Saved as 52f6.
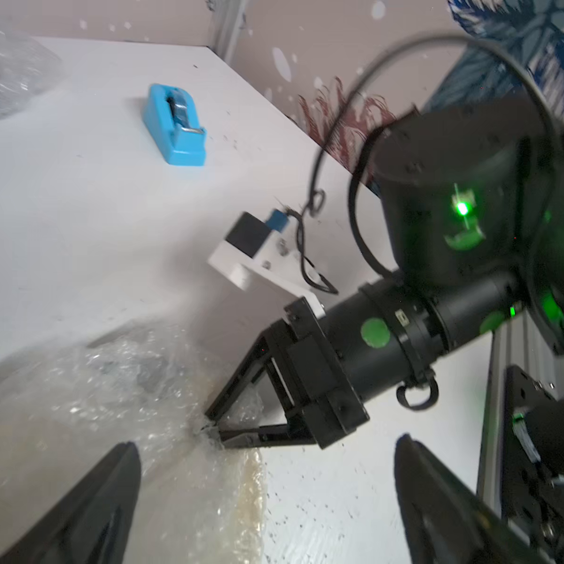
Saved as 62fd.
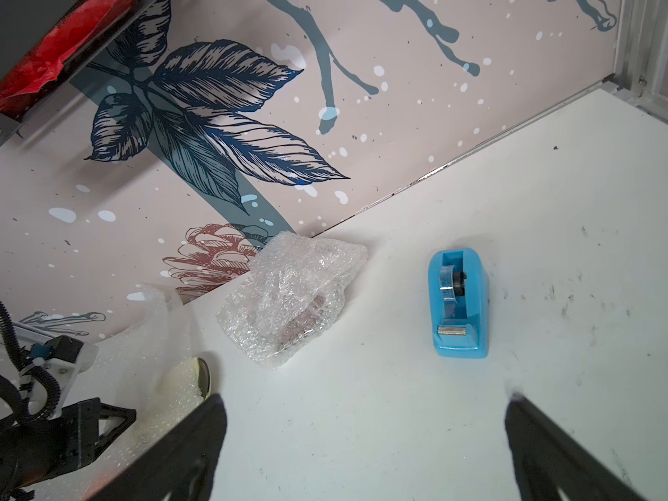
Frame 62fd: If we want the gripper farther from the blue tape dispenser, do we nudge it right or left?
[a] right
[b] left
[b] left
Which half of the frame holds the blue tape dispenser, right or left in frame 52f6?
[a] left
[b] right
[a] left
